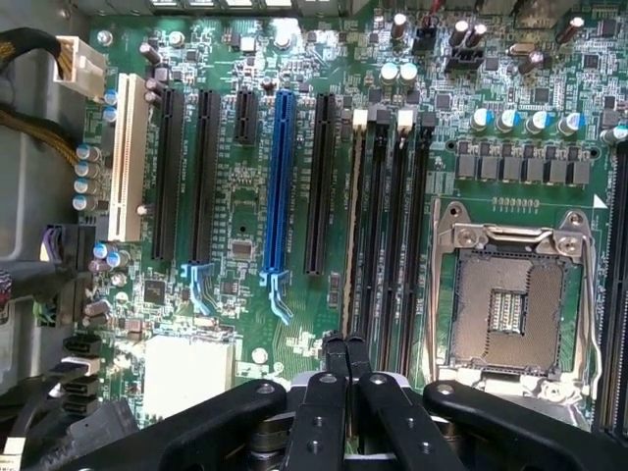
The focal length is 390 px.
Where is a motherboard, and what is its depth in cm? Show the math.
Position in the image: (387, 176)
Endpoints: (80, 213), (610, 215)
Apparent span = sqrt((610 - 80)^2 + (215 - 213)^2) = 530 px
True span ≈ 27.3 cm
Depth = focal length * true span / apparent span = 390 * 27.3 / 530 = 20.1 cm
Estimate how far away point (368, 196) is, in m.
0.194
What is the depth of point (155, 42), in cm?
20.8
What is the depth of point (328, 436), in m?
0.079
